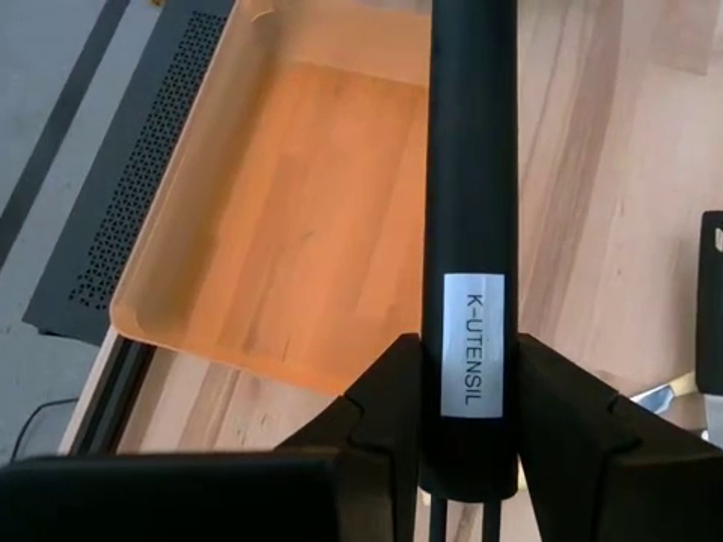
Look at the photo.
Which is narrower when measured in real life, the small silver label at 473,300 or the black handle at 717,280?
The small silver label
Which 3D move takes the orange tray at 270,285 to the black handle at 717,280, stated as camera left/right, up/down and forward/back distances?
Right: 30.2 centimetres, up: 0.4 centimetres, back: 4.7 centimetres
what's the camera-frame offset from the black handle at 717,280 to the small silver label at 473,300 (left/right, up/down, forward/back)?
Left: 18.0 centimetres, down: 0.2 centimetres, back: 21.7 centimetres
